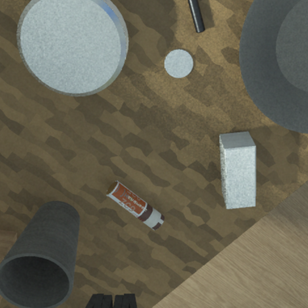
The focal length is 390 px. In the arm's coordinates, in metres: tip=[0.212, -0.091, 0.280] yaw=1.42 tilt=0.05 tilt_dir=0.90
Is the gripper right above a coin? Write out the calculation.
Coin: pixel (178, 63)
Where the gripper would land: (145, 60)
Error right in the image ~ 0.030 m
Error up in the image ~ -0.003 m
Image right, in the arm's axes = (cos(yaw), sin(yaw)) = (cos(1.42), sin(1.42)) = (0.150, 0.989)
Image up, in the arm's axes = (-sin(yaw), cos(yaw)) = (-0.989, 0.150)
Move = error right * image right + error up * image up = 0.030 * (0.150, 0.989) + (-0.003) * (-0.989, 0.150) = (0.007, 0.029) m
New position = tip + move = (0.212, -0.091) + (0.007, 0.029) = (0.219, -0.062) m
Distance to move = sqrt(0.007**2 + 0.029**2) = 0.030 m
Lined up (within 0.02 m)? 0.030 >= 0.02, so no
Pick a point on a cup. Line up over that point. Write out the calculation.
Cup: pixel (38, 272)
Where the gripper would land: (145, 60)
Error right in the image ~ -0.109 m
Error up in the image ~ -0.193 m
Image right, in the arm's axes = (cos(yaw), sin(yaw)) = (cos(1.42), sin(1.42)) = (0.150, 0.989)
Image up, in the arm's axes = (-sin(yaw), cos(yaw)) = (-0.989, 0.150)
Move = error right * image right + error up * image up = -0.109 * (0.150, 0.989) + (-0.193) * (-0.989, 0.150) = (0.175, -0.137) m
New position = tip + move = (0.212, -0.091) + (0.175, -0.137) = (0.387, -0.228) m
Distance to move = sqrt(0.175**2 + (-0.137)**2) = 0.222 m
Lined up before the move (within 0.02 m)? 0.222 >= 0.02, so no
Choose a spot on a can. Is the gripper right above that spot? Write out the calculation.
Can: pixel (73, 42)
Where the gripper would land: (145, 60)
Error right in the image ~ -0.054 m
Error up in the image ~ 0.022 m
Image right, in the arm's axes = (cos(yaw), sin(yaw)) = (cos(1.42), sin(1.42)) = (0.150, 0.989)
Image up, in the arm's axes = (-sin(yaw), cos(yaw)) = (-0.989, 0.150)
Move = error right * image right + error up * image up = -0.054 * (0.150, 0.989) + 0.022 * (-0.989, 0.150) = (-0.030, -0.050) m
New position = tip + move = (0.212, -0.091) + (-0.030, -0.050) = (0.182, -0.141) m
Distance to move = sqrt((-0.030)**2 + (-0.050)**2) = 0.058 m
Lined up (within 0.02 m)? 0.058 >= 0.02, so no
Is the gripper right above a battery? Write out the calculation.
Battery: pixel (135, 205)
Where the gripper would land: (145, 60)
Error right in the image ~ -0.015 m
Error up in the image ~ -0.143 m
Image right, in the arm's axes = (cos(yaw), sin(yaw)) = (cos(1.42), sin(1.42)) = (0.150, 0.989)
Image up, in the arm's axes = (-sin(yaw), cos(yaw)) = (-0.989, 0.150)
Move = error right * image right + error up * image up = -0.015 * (0.150, 0.989) + (-0.143) * (-0.989, 0.150) = (0.139, -0.036) m
New position = tip + move = (0.212, -0.091) + (0.139, -0.036) = (0.351, -0.127) m
Distance to move = sqrt(0.139**2 + (-0.036)**2) = 0.144 m
Lined up (within 0.02 m)? 0.144 >= 0.02, so no
